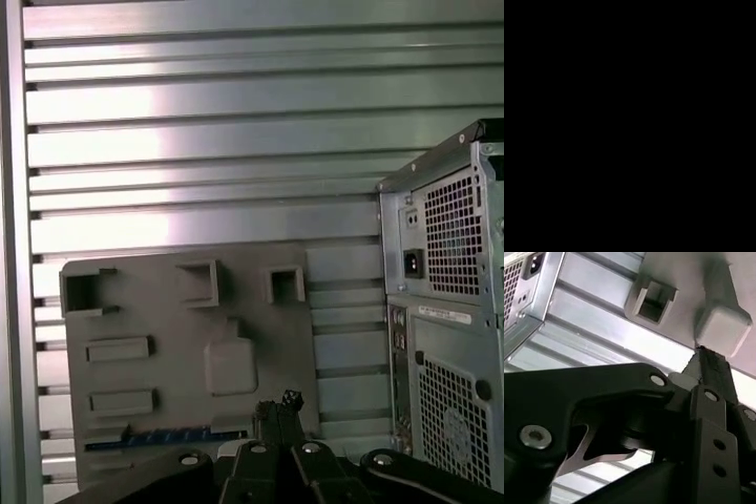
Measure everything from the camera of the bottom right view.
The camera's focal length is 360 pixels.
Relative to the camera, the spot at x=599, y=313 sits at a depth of 38.5 cm.
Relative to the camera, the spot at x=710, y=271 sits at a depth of 33.8 cm.
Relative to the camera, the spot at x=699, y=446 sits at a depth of 8.7 cm.
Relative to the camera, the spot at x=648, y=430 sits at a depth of 11.4 cm.
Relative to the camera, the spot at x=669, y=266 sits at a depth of 34.3 cm.
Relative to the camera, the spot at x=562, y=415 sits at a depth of 8.7 cm.
